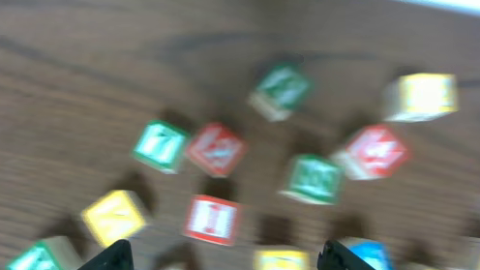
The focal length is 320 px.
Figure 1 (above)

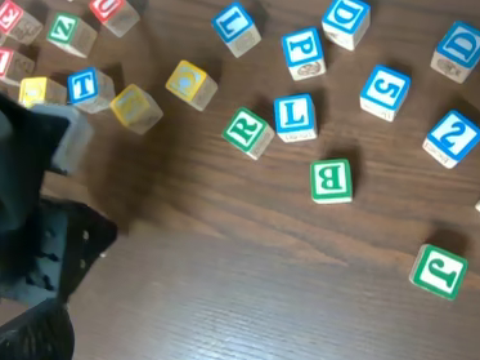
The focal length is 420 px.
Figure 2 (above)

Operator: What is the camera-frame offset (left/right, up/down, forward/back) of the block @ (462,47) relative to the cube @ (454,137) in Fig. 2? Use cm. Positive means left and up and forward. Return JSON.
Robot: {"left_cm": -1.1, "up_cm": 7.0, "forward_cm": 1.0}
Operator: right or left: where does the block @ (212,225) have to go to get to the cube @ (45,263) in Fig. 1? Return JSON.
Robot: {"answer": "left"}
